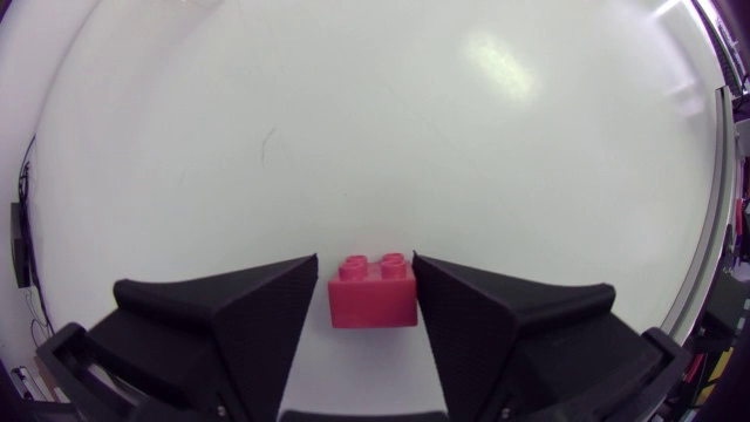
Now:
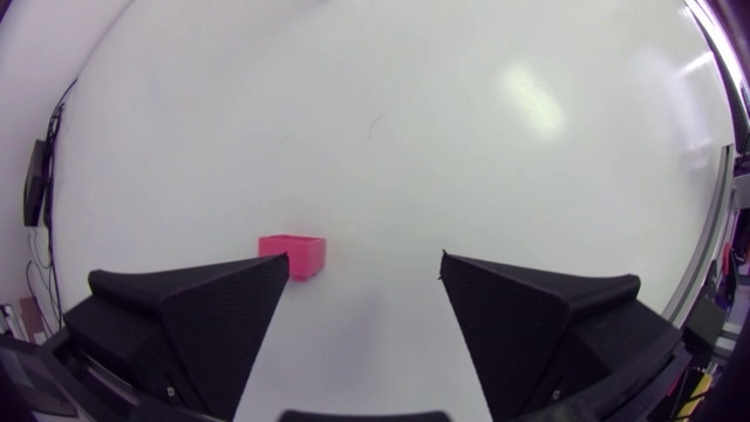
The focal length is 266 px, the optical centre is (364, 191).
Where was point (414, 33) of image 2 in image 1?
[310, 14]
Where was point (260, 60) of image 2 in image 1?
[158, 91]
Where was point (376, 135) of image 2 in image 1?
[271, 155]
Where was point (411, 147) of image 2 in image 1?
[314, 162]
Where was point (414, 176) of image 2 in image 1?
[322, 201]
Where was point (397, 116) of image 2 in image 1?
[293, 125]
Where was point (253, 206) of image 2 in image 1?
[170, 258]
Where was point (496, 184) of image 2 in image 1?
[438, 193]
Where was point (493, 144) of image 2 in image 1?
[428, 137]
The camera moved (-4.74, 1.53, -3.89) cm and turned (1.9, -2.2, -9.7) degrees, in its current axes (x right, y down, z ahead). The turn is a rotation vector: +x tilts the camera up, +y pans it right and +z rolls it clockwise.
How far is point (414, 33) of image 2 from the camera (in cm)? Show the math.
Match in image 1: (310, 14)
Lens distortion: too large to triangulate
Depth by eye ≈ 17.5 cm
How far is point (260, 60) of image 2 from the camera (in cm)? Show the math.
Match in image 1: (158, 91)
Lens distortion: too large to triangulate
Depth by eye ≈ 19.1 cm
